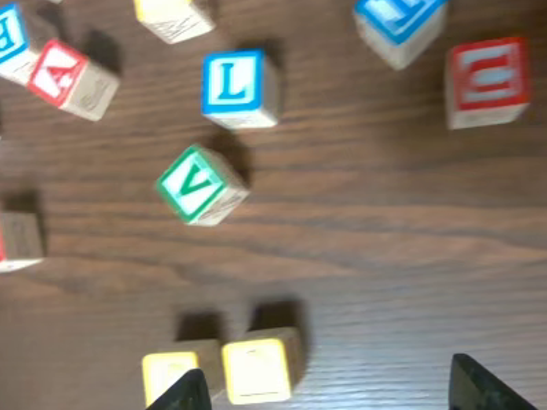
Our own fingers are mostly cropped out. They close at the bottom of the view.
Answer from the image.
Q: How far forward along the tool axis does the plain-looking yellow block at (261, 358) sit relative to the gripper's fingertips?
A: About 9.8cm
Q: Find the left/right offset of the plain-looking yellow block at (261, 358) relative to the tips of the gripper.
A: 2.7cm left
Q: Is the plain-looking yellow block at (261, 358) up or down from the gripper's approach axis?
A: Down
